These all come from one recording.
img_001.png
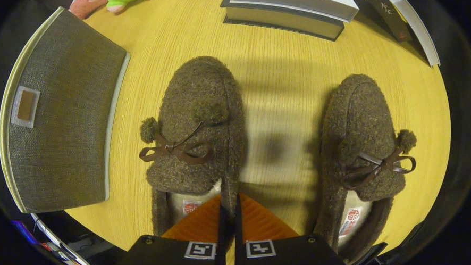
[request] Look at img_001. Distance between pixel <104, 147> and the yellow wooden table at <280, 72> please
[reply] 266mm
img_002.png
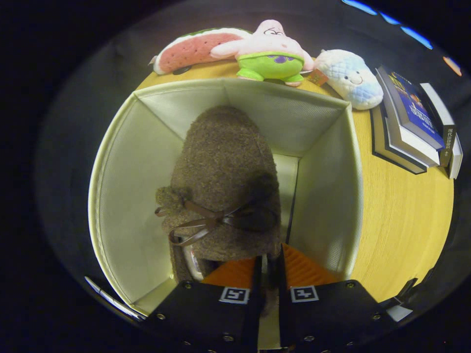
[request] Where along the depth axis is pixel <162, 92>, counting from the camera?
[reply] 116mm
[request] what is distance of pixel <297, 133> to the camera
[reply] 150mm
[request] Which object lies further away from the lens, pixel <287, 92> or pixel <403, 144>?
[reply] pixel <403, 144>
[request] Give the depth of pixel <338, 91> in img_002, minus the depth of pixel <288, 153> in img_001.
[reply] 51mm
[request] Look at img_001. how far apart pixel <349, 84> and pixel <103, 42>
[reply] 297mm
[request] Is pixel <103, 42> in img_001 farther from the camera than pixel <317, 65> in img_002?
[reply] no
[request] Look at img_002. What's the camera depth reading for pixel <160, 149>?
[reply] 184mm
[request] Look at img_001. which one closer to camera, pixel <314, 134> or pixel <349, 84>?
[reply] pixel <349, 84>
